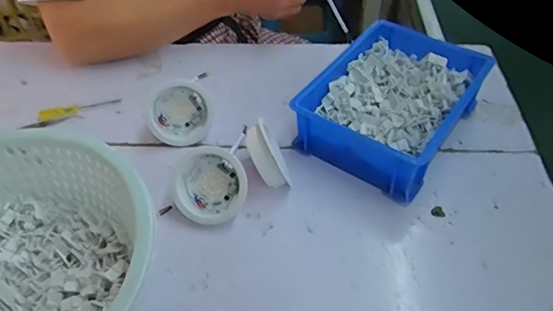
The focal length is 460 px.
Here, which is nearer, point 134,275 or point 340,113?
point 134,275

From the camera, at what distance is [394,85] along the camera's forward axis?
20.16 inches

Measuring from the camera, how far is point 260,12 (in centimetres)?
59.9

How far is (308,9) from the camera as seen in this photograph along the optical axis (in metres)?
2.142

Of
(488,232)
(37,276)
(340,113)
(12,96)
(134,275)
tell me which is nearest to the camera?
(134,275)

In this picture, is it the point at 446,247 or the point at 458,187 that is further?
the point at 458,187

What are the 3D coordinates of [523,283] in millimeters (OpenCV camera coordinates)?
(213, 110, 394)

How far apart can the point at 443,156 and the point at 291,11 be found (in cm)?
27.9

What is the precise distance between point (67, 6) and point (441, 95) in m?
0.463

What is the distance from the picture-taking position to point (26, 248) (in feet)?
1.304

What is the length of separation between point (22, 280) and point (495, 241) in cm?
41.8

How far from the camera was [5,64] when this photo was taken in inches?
24.74

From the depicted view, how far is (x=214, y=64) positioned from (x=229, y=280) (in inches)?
12.58

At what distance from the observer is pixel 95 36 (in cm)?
59.1

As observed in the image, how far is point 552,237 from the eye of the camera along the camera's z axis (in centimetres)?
41.9

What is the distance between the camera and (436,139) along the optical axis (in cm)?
41.4

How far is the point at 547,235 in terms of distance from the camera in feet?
1.384

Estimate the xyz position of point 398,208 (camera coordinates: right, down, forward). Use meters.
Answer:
(0.120, 0.052, 0.448)

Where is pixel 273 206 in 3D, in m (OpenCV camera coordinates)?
(-0.003, 0.051, 0.452)

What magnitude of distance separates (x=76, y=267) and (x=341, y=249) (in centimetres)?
23.2

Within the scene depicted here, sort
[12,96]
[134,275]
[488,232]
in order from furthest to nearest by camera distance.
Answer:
[12,96]
[488,232]
[134,275]
